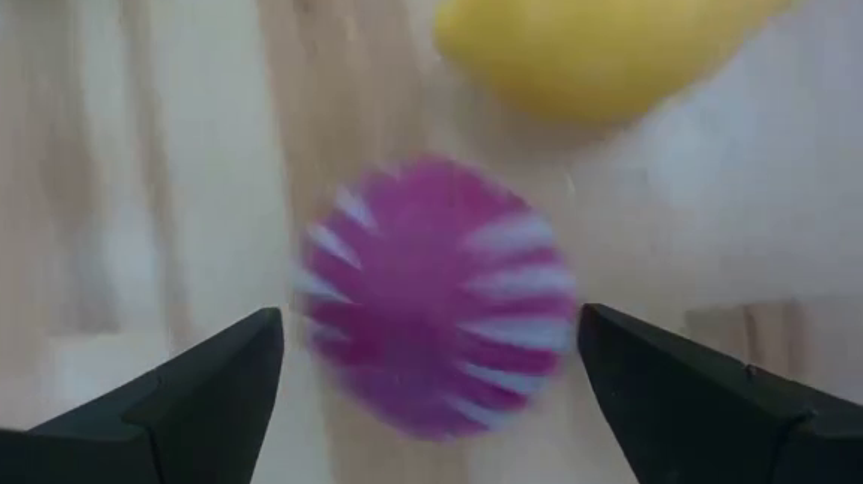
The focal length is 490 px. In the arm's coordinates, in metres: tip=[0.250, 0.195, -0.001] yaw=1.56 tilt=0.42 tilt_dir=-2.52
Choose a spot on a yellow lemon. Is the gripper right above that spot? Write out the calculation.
Yellow lemon: pixel (585, 41)
Where the gripper would land: (433, 322)
Error right in the picture ≈ 0.028 m
Error up in the picture ≈ 0.051 m
Picture right, in the arm's axes = (cos(yaw), sin(yaw)) = (cos(1.56), sin(1.56)) = (0.011, 1.000)
Picture up, in the arm's axes = (-sin(yaw), cos(yaw)) = (-1.000, 0.011)
Move = error right × picture right + error up × picture up = 0.028 × (0.011, 1.000) + 0.051 × (-1.000, 0.011) = (-0.051, 0.029) m
New position = tip + move = (0.250, 0.195) + (-0.051, 0.029) = (0.199, 0.224) m
Distance to move = √((-0.051)² + 0.029²) = 0.059 m
Lined up (within 0.02 m)? 0.059 ≥ 0.02, so no
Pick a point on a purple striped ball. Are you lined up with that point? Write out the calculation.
Purple striped ball: pixel (435, 281)
Where the gripper would land: (433, 322)
Error right in the picture ≈ 0.004 m
Error up in the picture ≈ 0.011 m
Picture right, in the arm's axes = (cos(yaw), sin(yaw)) = (cos(1.56), sin(1.56)) = (0.011, 1.000)
Picture up, in the arm's axes = (-sin(yaw), cos(yaw)) = (-1.000, 0.011)
Move = error right × picture right + error up × picture up = 0.004 × (0.011, 1.000) + 0.011 × (-1.000, 0.011) = (-0.011, 0.004) m
New position = tip + move = (0.250, 0.195) + (-0.011, 0.004) = (0.239, 0.199) m
Distance to move = √((-0.011)² + 0.004²) = 0.012 m
Lined up (within 0.02 m)? 0.012 < 0.02, so yes
